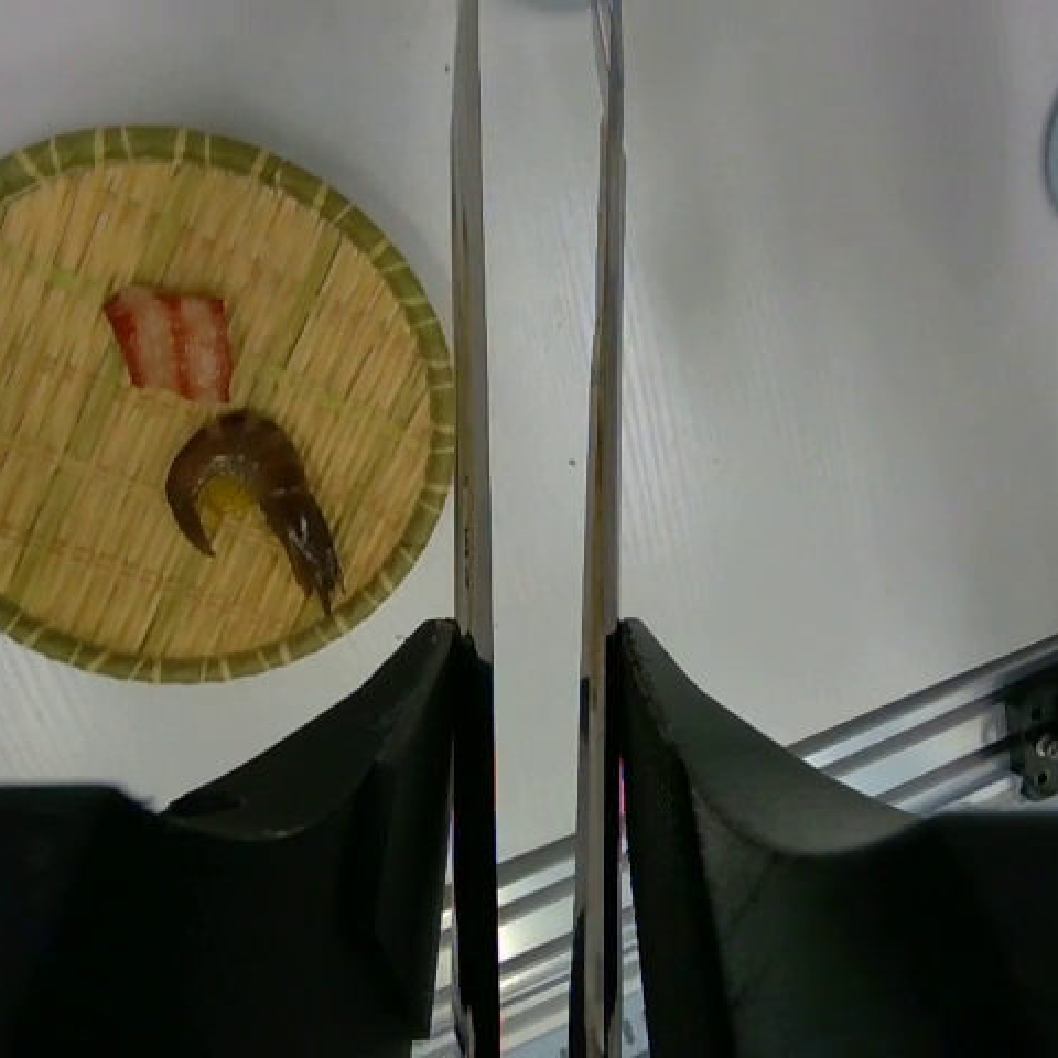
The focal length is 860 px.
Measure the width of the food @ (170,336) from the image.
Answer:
roughly 1.4 in
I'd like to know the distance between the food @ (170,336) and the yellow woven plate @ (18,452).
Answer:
roughly 2.4 in
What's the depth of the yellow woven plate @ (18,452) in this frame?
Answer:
roughly 10.7 in
